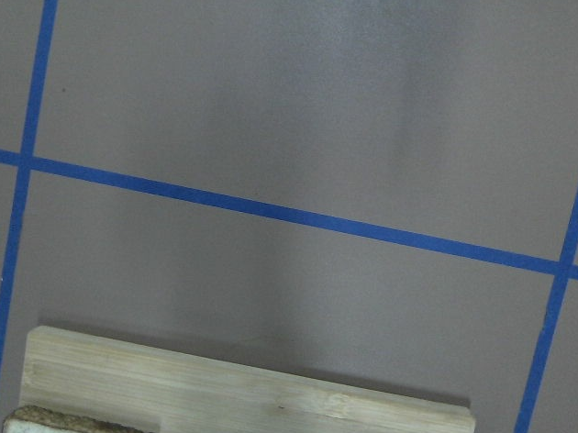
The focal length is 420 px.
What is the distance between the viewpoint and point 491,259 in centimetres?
30.4

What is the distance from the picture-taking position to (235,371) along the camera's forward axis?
304 mm

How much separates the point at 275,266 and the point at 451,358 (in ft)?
0.478

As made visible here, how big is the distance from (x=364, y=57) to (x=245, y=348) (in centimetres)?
22.9

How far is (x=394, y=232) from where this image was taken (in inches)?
12.07

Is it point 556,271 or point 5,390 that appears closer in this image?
point 556,271

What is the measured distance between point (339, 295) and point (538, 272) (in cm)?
14.3

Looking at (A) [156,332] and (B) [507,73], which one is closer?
(B) [507,73]

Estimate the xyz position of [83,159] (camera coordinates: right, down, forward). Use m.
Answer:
(-0.152, -0.043, 0.315)

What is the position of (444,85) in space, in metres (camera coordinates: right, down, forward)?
(0.109, -0.092, 0.298)

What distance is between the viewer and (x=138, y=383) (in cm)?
30.7

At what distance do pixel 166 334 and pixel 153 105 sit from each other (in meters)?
0.170

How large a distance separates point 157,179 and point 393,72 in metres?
0.187

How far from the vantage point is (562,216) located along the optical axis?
0.300 meters

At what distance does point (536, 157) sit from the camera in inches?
11.73

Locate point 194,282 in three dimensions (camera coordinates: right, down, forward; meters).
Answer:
(-0.070, 0.049, 0.317)

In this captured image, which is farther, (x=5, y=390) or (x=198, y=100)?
(x=5, y=390)

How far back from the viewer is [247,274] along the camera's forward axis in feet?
1.032

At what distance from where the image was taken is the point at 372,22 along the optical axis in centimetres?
29.7

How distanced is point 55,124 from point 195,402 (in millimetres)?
228

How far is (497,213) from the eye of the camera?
302 millimetres
